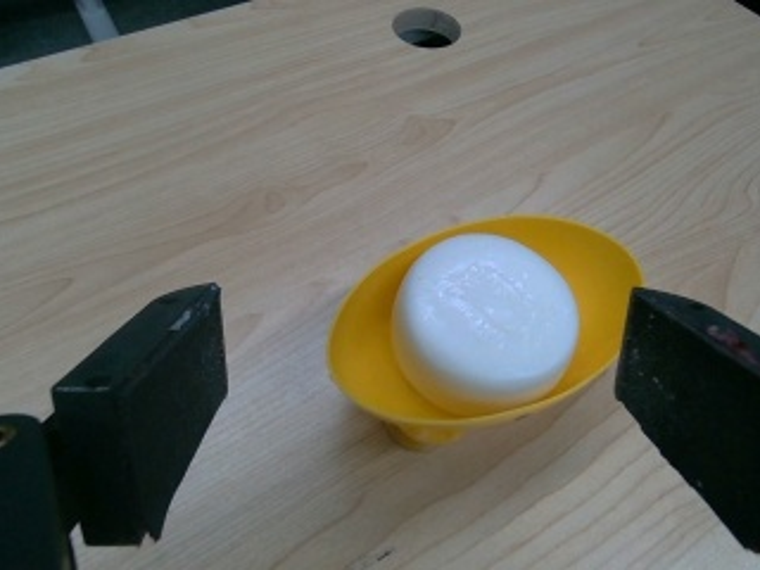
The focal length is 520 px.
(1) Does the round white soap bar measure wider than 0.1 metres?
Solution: nope
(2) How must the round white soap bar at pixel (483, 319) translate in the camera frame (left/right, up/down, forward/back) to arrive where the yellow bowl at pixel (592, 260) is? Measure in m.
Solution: 0.052 metres to the right, 0.022 metres up, 0.035 metres forward
